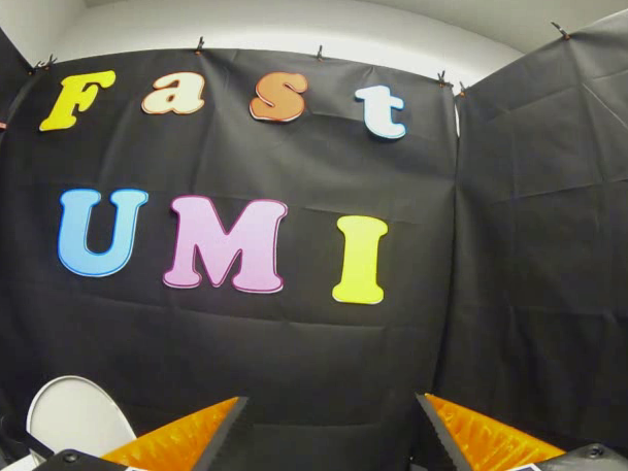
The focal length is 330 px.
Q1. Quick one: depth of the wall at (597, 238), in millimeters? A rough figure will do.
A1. Close to 606 millimetres.

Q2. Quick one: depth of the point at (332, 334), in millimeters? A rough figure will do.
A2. Close to 972 millimetres.

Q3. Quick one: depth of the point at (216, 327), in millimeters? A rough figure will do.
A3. Close to 920 millimetres.

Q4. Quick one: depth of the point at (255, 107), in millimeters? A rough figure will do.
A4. Close to 1054 millimetres.

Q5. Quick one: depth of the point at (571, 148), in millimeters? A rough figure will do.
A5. Close to 689 millimetres.

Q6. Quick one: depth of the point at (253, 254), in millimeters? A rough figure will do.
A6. Close to 974 millimetres.

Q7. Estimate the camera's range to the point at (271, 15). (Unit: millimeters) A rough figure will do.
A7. Around 1412 millimetres.

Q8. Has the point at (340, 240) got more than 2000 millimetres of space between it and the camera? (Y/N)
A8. N.

